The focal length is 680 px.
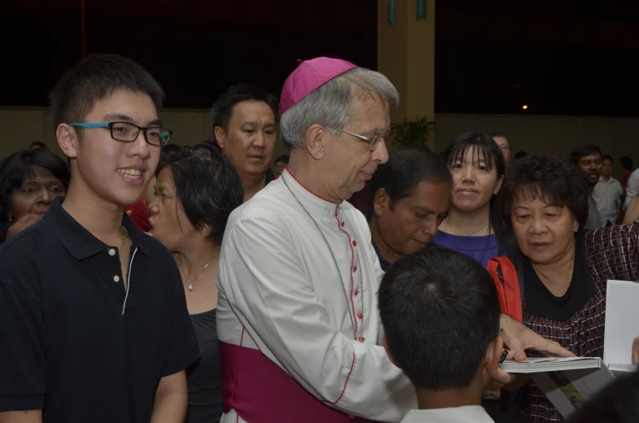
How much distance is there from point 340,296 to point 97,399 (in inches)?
27.3

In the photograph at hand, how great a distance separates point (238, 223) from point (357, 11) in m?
11.9

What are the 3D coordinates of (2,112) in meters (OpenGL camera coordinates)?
(-4.73, 1.48, -10.11)

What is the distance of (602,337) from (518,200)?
22.4 inches

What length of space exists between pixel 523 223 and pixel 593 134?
12777 mm

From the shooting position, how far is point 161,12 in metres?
11.8

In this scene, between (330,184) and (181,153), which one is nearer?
(330,184)

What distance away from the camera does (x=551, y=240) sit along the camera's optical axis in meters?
2.40

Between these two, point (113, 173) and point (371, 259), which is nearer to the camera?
point (113, 173)

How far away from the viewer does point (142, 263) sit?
5.56 feet

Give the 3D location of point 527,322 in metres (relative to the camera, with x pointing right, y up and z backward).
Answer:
(0.71, -0.38, -2.32)

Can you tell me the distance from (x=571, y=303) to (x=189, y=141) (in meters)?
9.48

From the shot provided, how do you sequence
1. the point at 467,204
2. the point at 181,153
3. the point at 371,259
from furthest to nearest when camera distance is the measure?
the point at 467,204 > the point at 181,153 > the point at 371,259

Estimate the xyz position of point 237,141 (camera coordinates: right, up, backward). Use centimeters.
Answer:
(-46, 40, -380)

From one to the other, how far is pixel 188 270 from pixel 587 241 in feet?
4.77

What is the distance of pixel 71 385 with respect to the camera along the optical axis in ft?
4.85

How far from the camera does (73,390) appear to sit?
1486mm

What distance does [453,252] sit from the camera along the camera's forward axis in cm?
157

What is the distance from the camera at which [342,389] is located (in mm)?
1677

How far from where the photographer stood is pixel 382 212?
2.62m

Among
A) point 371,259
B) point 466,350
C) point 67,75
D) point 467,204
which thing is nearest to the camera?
point 466,350

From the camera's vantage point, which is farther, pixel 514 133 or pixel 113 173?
pixel 514 133

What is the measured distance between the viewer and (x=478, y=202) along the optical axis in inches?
122
